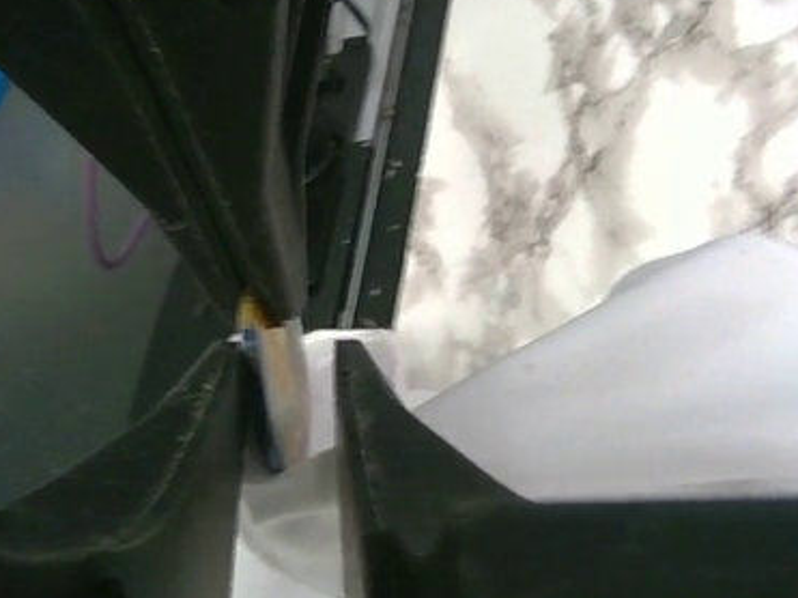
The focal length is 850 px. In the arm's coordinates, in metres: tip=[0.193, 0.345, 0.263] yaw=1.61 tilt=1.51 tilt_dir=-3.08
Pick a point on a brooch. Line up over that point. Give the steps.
Brooch: at (274, 394)
Spot straight below the gripper: (289, 359)
Offset right in the picture ~ -0.002 m
Offset up in the picture ~ -0.008 m
Picture right, in the arm's axes = (cos(yaw), sin(yaw)) = (cos(1.61), sin(1.61)) = (-0.039, 0.999)
Picture up, in the arm's axes = (-sin(yaw), cos(yaw)) = (-0.999, -0.039)
Move = offset right * picture right + offset up * picture up = -0.002 * (-0.039, 0.999) + (-0.008) * (-0.999, -0.039) = (0.008, -0.002) m
Goal = tip + move = (0.193, 0.345) + (0.008, -0.002) = (0.201, 0.343) m
Length of the move = sqrt(0.008**2 + (-0.002)**2) = 0.008 m
Already lined up (within 0.02 m)? 0.008 < 0.02, so yes
